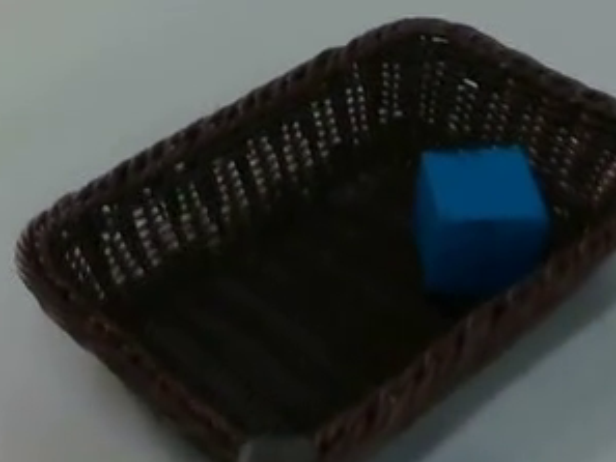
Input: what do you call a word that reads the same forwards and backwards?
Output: it's called a palindrome.
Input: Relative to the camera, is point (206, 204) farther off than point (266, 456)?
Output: yes
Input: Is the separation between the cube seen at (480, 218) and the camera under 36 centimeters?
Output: no
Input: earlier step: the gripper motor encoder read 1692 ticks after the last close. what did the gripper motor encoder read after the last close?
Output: 1692 ticks
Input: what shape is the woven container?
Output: it's roughly rectangular with rounded corners.
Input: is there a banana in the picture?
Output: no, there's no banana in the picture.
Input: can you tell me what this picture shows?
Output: a dark brown wicker basket sits on a pale surface with a blue cube inside it near one side.
